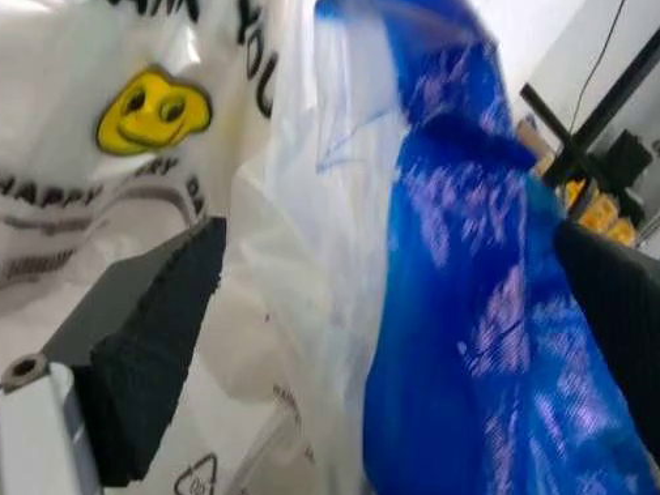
From the camera's viewpoint, the farther of the spot at <624, 93> and the spot at <45, 24> is the spot at <624, 93>.
Taking depth into account, the spot at <12, 293> and the spot at <624, 93> are 1.379 metres apart.
In this image, the depth of the spot at <198, 41> is roughly 0.339 metres.
In camera coordinates, the spot at <12, 293> has a depth of 0.354 metres.
The distance from the spot at <28, 291> to the spot at <45, 24> is 0.181 metres.
The spot at <0, 267> is at a depth of 0.333 metres.
